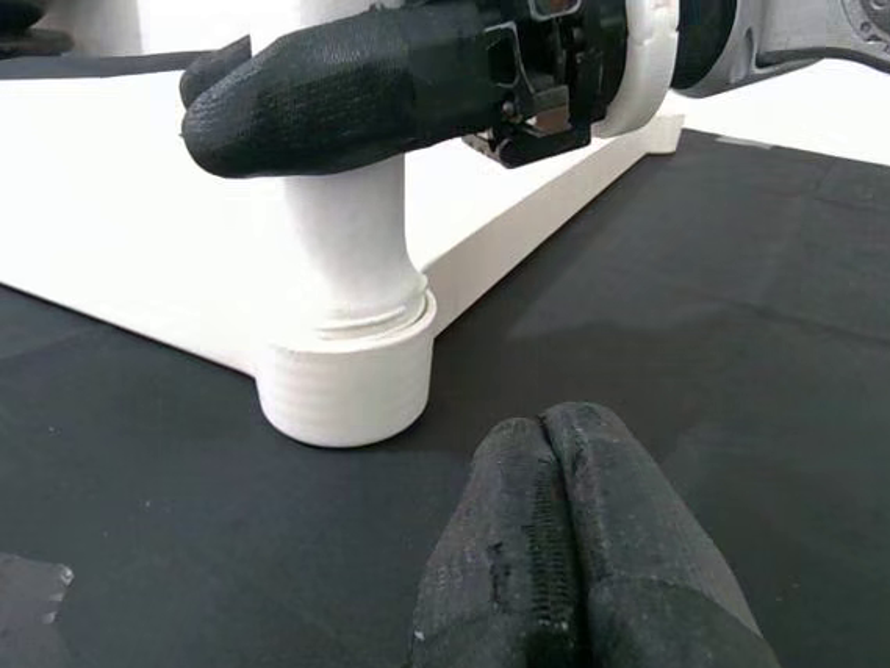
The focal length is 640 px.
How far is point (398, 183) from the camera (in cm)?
17.7
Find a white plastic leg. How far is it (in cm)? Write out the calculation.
Position in the image: (341, 374)
Opposite edges: (282, 294), (435, 308)
Size in pixels = sqrt((435 - 282)^2 + (308 - 294)^2) = 154 px
Physical size: about 4.6 cm
Distance from the camera = focal length * physical size / size in pixels = 640 * 4.6 / 154 = 19.1 cm
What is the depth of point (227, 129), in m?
0.12
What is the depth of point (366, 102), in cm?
12.5
